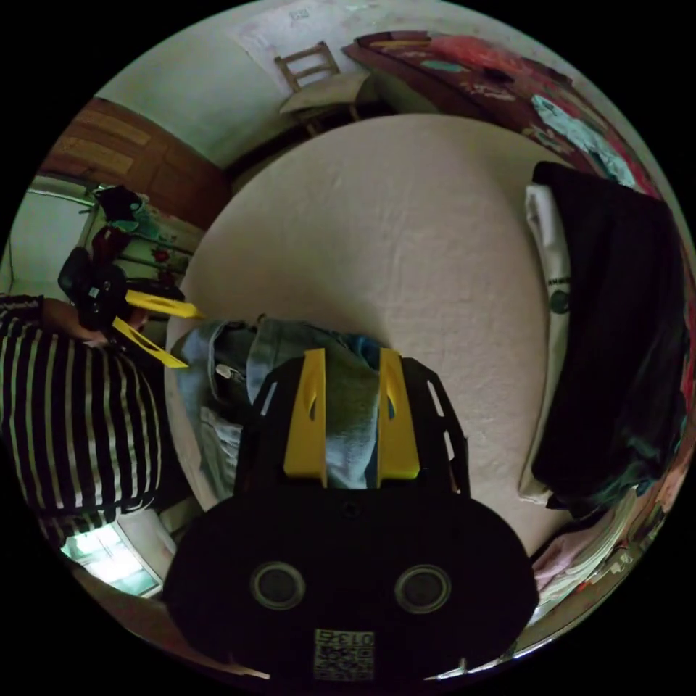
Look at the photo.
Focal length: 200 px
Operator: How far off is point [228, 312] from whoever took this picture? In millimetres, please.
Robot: Depth: 298 millimetres.
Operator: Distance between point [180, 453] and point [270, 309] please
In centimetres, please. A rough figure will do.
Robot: Approximately 43 centimetres.
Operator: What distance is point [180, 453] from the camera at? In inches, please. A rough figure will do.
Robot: Its depth is about 14 inches.
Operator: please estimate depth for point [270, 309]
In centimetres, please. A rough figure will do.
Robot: It's about 27 centimetres away.
